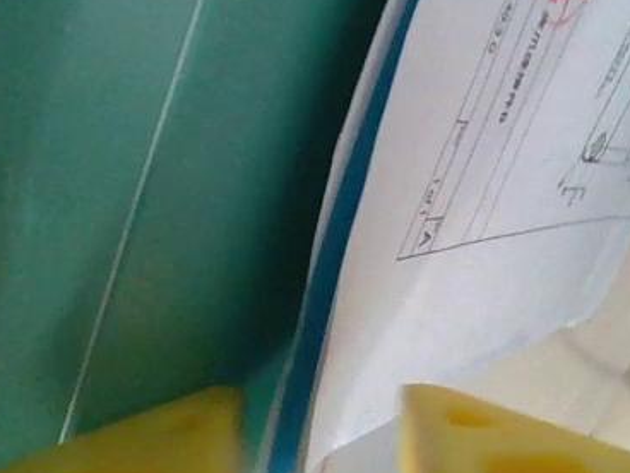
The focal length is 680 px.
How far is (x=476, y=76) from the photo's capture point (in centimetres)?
10.4

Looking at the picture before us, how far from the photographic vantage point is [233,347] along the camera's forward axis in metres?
0.10

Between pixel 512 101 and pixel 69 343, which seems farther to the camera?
pixel 512 101

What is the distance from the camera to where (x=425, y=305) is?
0.14m

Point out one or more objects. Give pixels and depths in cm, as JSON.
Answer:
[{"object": "sheet", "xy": [533, 187], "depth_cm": 15.7}]

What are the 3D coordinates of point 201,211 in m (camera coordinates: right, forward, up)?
(-0.013, 0.079, 0.003)

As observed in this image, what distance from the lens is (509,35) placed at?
4.19 inches

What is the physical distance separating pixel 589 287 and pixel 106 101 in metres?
0.25

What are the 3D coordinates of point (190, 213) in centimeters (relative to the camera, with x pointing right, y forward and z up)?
(-1.4, 7.7, 0.3)

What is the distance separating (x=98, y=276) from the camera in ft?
0.23

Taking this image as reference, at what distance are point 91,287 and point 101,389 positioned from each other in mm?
16

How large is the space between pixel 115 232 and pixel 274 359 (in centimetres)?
4.5

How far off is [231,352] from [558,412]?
0.32 m

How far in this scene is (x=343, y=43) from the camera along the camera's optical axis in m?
0.08

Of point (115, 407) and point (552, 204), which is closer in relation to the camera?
point (115, 407)

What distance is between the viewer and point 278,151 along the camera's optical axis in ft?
0.28

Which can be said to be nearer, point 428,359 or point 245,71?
point 245,71

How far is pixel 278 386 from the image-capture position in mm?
109
